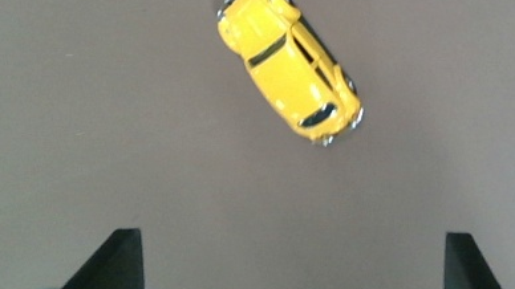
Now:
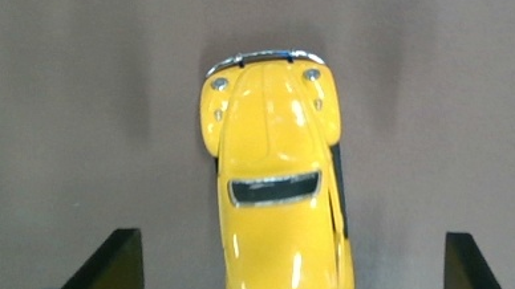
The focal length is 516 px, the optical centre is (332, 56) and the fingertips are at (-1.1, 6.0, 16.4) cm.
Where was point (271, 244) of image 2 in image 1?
[279, 77]
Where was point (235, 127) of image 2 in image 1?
[239, 34]
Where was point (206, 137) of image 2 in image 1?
[229, 45]
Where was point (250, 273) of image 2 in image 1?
[278, 97]
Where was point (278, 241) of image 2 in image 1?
[281, 74]
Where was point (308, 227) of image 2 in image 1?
[290, 60]
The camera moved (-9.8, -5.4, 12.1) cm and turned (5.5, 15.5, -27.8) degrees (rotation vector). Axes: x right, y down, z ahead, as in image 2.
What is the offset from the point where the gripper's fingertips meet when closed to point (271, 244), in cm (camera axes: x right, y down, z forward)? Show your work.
In image 1: (279, 77)
Lens distortion: small
Corrected for the turn = (279, 77) rotated by (-5.5, -15.5, 27.8) degrees = (119, 64)
Disparity in y = 64 - 244 = -180 px
Pixels from centre = 64 - 56 = 8 px
Depth = (focal length · move down - pixels from centre · move ahead) / disparity = (516 · (-5.4) - 8 · 12.1) / (-180) = (-2786.4 - 96.8) / (-180) = -2883.2 / (-180) = 16.0 cm
Right of the camera = (x - centre x) · depth / focal length = (271 - 332) · 16.0 / 516 = -1.9 cm
Down from the camera = (y - centre y) · depth / focal length = (244 - 56) · 16.0 / 516 = 5.8 cm
From the fingertips = (right, down, depth) - fingertips = (-1.9, 5.8, 16.0) - (-1.1, 6.0, 16.4) = (-0.8, -0.2, -0.4) cm
Between the fingers? yes
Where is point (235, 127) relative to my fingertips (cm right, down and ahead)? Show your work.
In image 1: (239, 34)
Lens distortion: small
Corrected for the turn = (239, 34) rotated by (-5.5, -15.5, 27.8) degrees = (101, 3)
Disparity in x = 101 - 235 = -134 px
Pixels from centre = 101 - 332 = -231 px
Depth = (focal length · move right - pixels from centre · move ahead) / disparity = (516 · (-9.8) - (-231) · 12.1) / (-134) = (-5056.8 - (-2795.1)) / (-134) = -2261.7 / (-134) = 16.9 cm
Right of the camera = (x - centre x) · depth / focal length = (235 - 332) · 16.9 / 516 = -3.2 cm
Down from the camera = (y - centre y) · depth / focal length = (127 - 56) · 16.9 / 516 = 2.3 cm
From the fingertips = (right, down, depth) - fingertips = (-3.2, 2.3, 16.9) - (-1.1, 6.0, 16.4) = (-2.1, -3.7, 0.5) cm
Between the fingers? no
